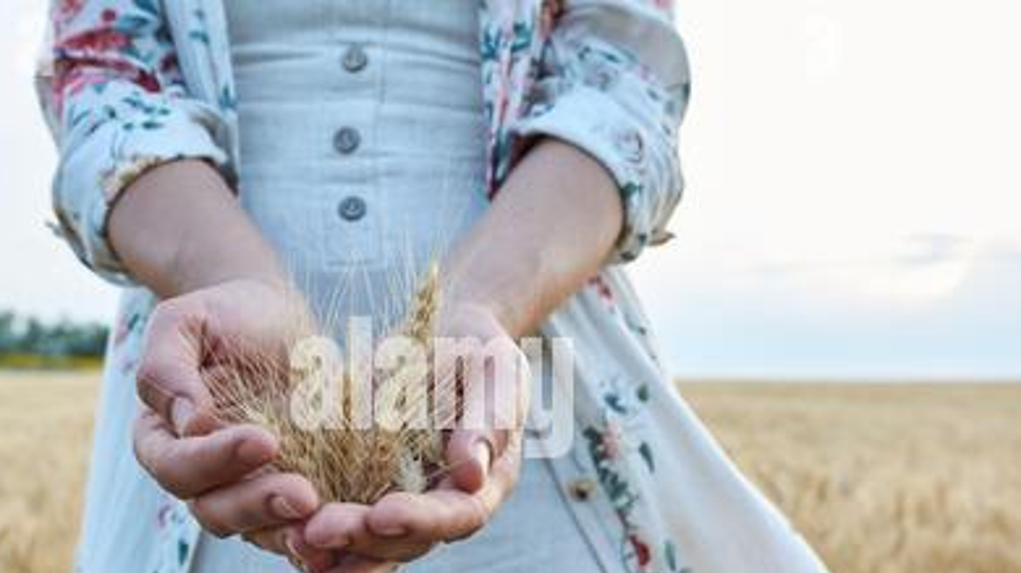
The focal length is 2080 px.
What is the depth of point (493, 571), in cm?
112.2
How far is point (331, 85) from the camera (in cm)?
113.3
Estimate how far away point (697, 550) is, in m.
1.22
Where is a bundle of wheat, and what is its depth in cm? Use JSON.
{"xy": [349, 406], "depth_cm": 92.7}
